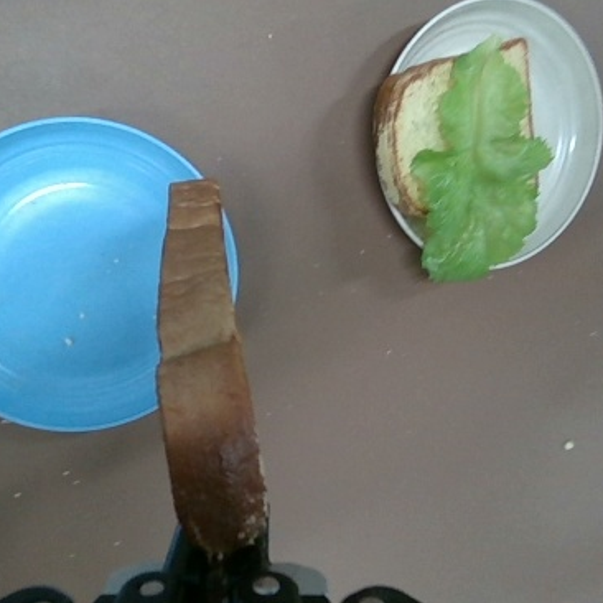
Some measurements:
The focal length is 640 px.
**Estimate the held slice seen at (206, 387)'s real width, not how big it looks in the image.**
Roughly 1.6 centimetres.

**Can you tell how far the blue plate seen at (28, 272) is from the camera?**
Roughly 40.2 centimetres.

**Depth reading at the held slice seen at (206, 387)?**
Roughly 11.4 centimetres.

